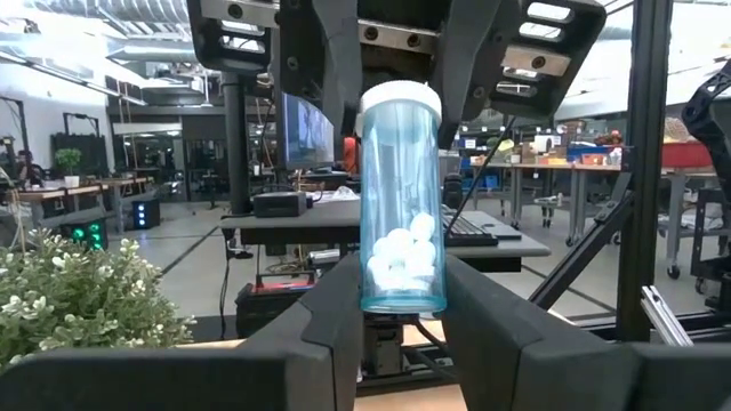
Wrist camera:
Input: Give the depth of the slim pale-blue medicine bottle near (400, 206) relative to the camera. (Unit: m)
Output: About 0.099 m from the camera.
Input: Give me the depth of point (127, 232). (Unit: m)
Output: The camera is 4.789 m from point (127, 232).
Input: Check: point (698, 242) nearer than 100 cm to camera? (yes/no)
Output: no
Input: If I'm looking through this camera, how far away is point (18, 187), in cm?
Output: 334.1 cm or so.
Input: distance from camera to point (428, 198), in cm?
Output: Roughly 10.1 cm.
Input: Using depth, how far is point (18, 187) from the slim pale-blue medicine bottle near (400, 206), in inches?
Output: Just about 179.5 in.
